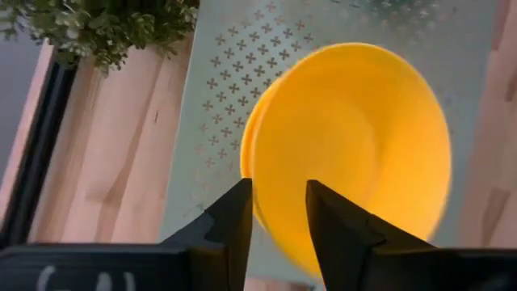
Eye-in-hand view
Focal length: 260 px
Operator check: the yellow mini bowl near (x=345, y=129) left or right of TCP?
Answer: right
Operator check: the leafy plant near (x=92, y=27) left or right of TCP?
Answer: left
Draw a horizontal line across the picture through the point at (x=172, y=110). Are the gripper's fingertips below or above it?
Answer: below
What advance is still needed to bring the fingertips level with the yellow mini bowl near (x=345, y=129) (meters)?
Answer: 0.06 m
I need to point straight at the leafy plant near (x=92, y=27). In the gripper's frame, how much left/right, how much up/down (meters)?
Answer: left by 0.13 m and up by 0.07 m
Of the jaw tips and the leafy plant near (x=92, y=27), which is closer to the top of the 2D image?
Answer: the leafy plant near (x=92, y=27)
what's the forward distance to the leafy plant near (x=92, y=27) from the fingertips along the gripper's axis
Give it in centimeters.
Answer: 10 cm
